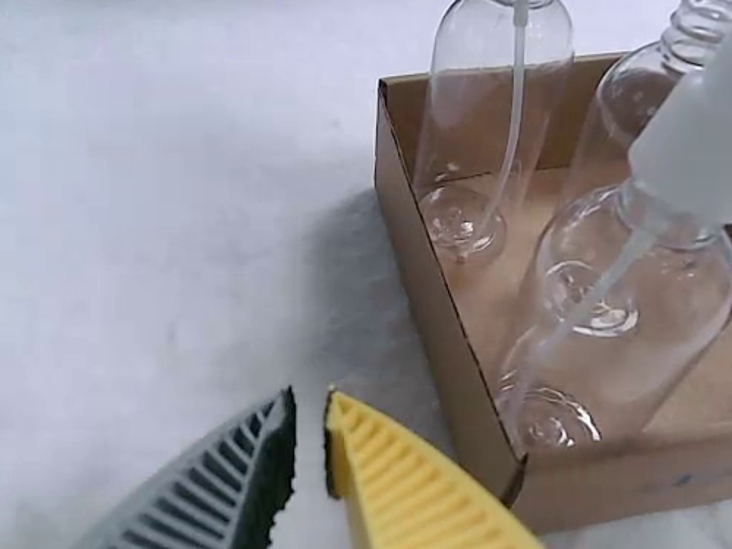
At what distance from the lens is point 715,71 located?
11.6 centimetres

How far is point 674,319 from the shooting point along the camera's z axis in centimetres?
15.4

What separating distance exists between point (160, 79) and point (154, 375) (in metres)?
0.180

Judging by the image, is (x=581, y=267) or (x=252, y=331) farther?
(x=252, y=331)

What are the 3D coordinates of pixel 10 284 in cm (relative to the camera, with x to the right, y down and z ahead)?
(-14.1, 0.4, 25.9)

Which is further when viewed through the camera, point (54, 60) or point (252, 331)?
point (54, 60)

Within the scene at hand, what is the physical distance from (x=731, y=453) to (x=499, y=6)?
14.1 cm

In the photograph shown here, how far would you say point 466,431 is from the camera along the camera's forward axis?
8.11 inches

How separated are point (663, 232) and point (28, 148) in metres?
0.283

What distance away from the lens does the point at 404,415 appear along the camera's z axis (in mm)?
232

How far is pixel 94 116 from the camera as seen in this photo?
0.326 meters

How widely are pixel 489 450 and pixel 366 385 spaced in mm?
63

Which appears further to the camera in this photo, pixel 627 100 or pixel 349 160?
pixel 349 160

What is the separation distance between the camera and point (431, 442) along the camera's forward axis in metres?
0.227

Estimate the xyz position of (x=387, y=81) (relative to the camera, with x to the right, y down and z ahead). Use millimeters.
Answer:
(8, -75, 256)

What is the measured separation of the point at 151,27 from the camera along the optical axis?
14.84 inches

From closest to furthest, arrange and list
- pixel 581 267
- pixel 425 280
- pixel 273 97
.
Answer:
pixel 581 267
pixel 425 280
pixel 273 97

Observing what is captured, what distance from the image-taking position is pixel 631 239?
0.143 m

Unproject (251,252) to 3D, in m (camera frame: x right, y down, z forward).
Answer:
(-0.048, -0.009, 0.274)

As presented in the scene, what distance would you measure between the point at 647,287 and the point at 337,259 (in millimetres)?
144

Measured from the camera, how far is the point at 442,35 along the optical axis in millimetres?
212

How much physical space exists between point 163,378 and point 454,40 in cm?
15.2

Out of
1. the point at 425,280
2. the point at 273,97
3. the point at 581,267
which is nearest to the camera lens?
the point at 581,267
